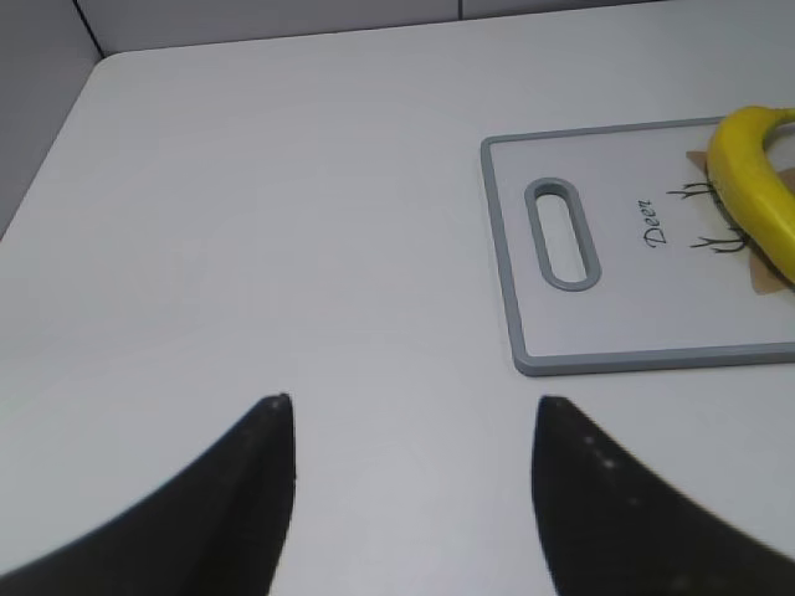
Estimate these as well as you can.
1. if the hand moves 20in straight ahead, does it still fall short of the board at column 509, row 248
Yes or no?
No
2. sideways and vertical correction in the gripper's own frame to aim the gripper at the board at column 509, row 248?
Move the gripper 0.076m to the right and 0.064m down.
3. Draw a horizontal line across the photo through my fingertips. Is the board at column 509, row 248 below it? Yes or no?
No.
